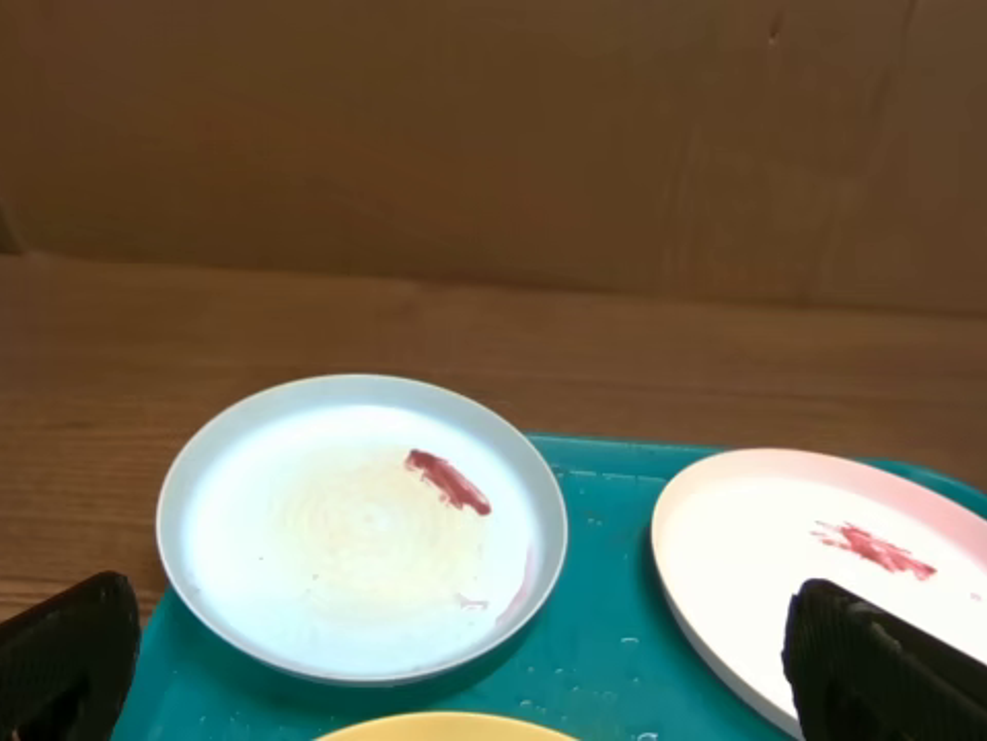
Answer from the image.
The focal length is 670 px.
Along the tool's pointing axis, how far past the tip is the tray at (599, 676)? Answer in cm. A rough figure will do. About 12 cm.
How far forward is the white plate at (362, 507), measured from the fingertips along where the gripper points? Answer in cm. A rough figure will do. About 20 cm.
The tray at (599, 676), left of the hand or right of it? Right.
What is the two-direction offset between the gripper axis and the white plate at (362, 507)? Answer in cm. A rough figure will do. Left by 5 cm / down by 13 cm.
